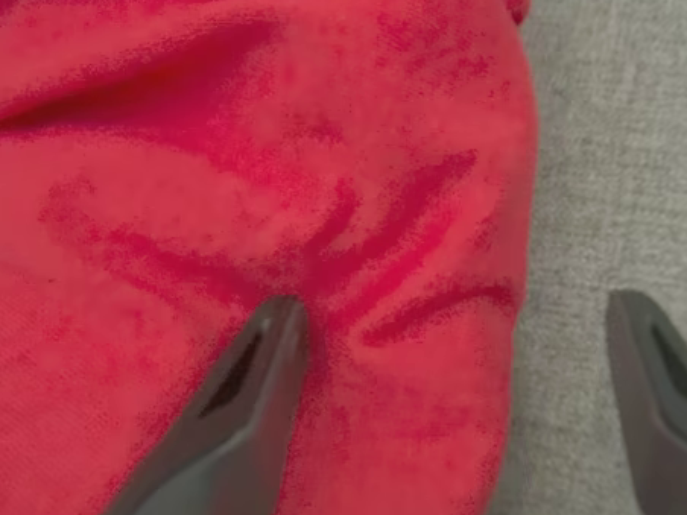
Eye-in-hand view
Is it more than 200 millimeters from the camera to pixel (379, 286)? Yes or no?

no

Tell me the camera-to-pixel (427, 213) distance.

~100 millimeters

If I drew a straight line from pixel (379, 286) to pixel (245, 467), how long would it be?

~31 millimeters

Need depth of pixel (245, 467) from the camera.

~82 millimeters

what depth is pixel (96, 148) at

~105 millimeters

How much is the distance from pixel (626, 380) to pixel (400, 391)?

~29 millimeters

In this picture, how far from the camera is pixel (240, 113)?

~102 millimeters

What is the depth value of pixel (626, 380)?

~91 millimeters

